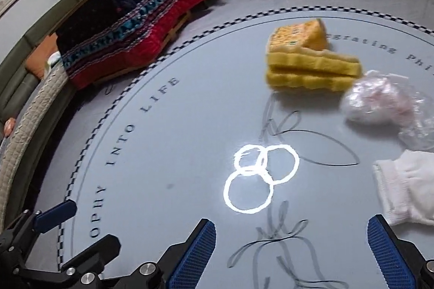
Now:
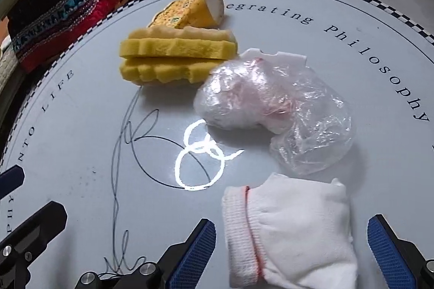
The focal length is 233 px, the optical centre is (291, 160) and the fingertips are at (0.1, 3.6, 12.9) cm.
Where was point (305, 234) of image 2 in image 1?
out of view
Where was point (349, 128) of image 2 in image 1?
out of view
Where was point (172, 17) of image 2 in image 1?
[288, 41]
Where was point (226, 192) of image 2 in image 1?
[377, 163]
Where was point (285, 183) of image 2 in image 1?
[416, 154]
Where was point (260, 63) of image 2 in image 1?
[388, 80]
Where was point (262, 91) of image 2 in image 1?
[396, 98]
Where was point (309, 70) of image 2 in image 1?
[410, 86]
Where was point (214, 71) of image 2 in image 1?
[356, 83]
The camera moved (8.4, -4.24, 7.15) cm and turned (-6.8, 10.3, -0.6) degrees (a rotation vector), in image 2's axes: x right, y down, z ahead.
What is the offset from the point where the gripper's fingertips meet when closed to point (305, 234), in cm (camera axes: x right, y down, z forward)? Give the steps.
Match in image 1: out of view, so can't triangulate
Depth by eye ≈ 12.0 cm
Right of the camera = (x − centre x) × depth / focal length = (305 − 291) × 12.0 / 233 = 0.7 cm
Down from the camera = (y − centre y) × depth / focal length = (234 − 160) × 12.0 / 233 = 3.8 cm
Offset = (right, down, depth) − fingertips = (0.7, 3.8, 12.0) − (0.1, 3.6, 12.9) = (0.6, 0.2, -0.9) cm
Between the fingers? yes
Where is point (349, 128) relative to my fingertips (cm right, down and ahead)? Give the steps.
Match in image 1: out of view, so can't triangulate
Depth by eye ≈ 14.7 cm
Right of the camera = (x − centre x) × depth / focal length = (349 − 291) × 14.7 / 233 = 3.7 cm
Down from the camera = (y − centre y) × depth / focal length = (128 − 160) × 14.7 / 233 = -2.0 cm
Offset = (right, down, depth) − fingertips = (3.7, -2.0, 14.7) − (0.1, 3.6, 12.9) = (3.6, -5.6, 1.8) cm
Between the fingers? no
